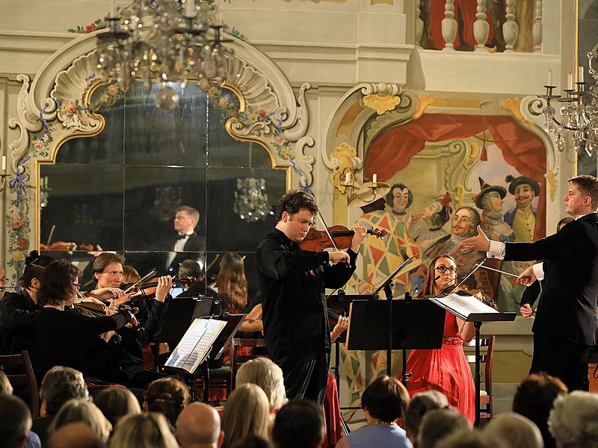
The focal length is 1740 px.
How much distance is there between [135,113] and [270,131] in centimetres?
136

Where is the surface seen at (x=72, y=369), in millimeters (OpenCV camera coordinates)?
(-986, 637, 7587)

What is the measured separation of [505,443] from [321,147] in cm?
1259

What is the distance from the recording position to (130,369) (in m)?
11.9

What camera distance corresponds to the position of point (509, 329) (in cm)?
1746

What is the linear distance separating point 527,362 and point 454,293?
20.3 ft

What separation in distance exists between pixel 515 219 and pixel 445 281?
450 cm

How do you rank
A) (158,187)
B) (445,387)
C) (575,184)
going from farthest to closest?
(158,187) → (445,387) → (575,184)

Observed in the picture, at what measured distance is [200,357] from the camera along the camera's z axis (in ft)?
35.3

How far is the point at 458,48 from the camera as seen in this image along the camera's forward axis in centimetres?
1780

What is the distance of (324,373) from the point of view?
379 inches

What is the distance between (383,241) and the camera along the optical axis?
681 inches

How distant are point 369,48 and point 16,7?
3.47m

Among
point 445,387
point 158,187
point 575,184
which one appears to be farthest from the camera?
point 158,187

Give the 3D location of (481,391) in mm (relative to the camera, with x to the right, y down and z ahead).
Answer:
(1510, 1392, 14417)

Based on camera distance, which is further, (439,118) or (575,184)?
(439,118)

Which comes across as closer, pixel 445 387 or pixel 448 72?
pixel 445 387

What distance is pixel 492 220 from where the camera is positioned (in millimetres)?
17556

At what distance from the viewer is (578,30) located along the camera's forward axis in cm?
1781

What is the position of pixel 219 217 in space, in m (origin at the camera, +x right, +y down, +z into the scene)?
(-0.77, -0.06, 16.91)

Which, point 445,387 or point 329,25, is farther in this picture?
point 329,25

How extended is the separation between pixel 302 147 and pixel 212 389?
2778 millimetres

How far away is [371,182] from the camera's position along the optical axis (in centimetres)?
1710
